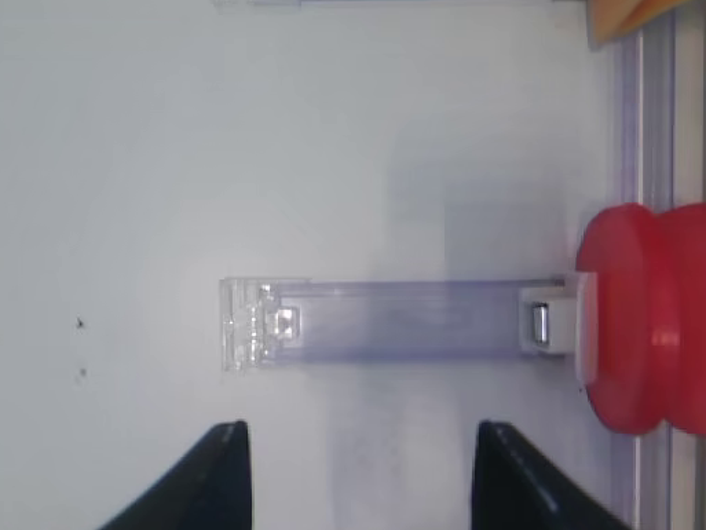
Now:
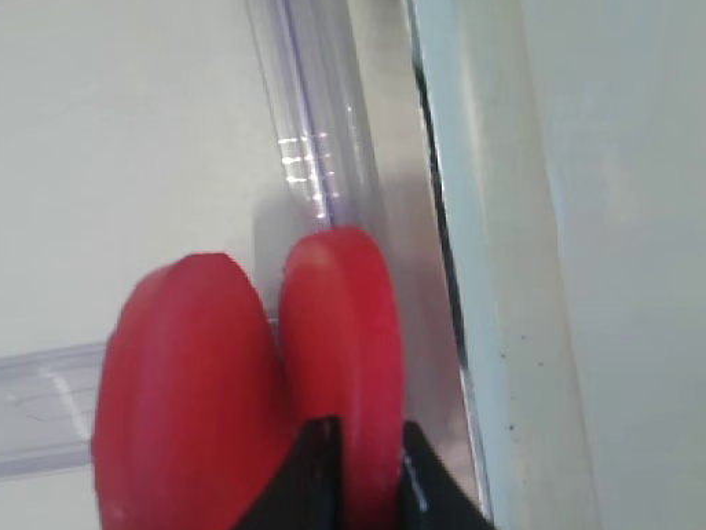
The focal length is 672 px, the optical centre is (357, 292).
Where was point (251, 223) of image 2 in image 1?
[580, 221]
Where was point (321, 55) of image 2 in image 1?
[643, 135]
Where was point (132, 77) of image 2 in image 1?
[531, 129]
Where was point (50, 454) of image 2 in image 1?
[409, 352]
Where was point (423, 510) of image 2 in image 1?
on the gripper
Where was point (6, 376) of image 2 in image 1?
[397, 294]
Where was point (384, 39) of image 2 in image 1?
[680, 132]
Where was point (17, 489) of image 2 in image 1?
[377, 374]
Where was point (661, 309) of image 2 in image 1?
out of view
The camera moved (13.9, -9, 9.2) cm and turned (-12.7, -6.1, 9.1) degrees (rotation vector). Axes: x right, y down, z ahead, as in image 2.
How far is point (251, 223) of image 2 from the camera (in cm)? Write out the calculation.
In image 1: (580, 221)
Lens distortion: small
With the camera's turn undone = (580, 221) rotated by (12.7, 6.1, -9.1) degrees = (650, 13)
Shift in x = 650 - 251 = 399 px
Pixels from centre = 650 - 357 = 293 px
Depth = (focal length · move right - pixels from centre · move ahead) / shift = (672 · 13.9 - 293 · 9.2) / 399 = (9340.8 - 2695.6) / 399 = 6645.2 / 399 = 16.7 cm
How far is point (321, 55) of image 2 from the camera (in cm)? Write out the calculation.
In image 1: (643, 135)
Lens distortion: small
With the camera's turn undone = (643, 135) rotated by (12.7, 6.1, -9.1) degrees = (717, -105)
Shift in x = 717 - 321 = 396 px
Pixels from centre = 717 - 357 = 360 px
Depth = (focal length · move right - pixels from centre · move ahead) / shift = (672 · 13.9 - 360 · 9.2) / 396 = (9340.8 - 3312) / 396 = 6028.8 / 396 = 15.2 cm
